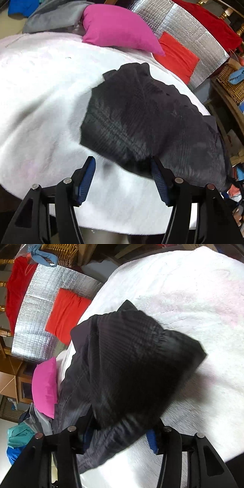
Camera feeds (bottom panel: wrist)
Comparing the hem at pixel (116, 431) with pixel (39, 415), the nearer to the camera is the hem at pixel (116, 431).
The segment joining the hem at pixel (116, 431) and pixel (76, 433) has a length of 3.7 centimeters.
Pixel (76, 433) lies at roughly 6.7 centimeters from the camera.
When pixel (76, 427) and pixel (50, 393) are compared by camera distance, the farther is pixel (50, 393).
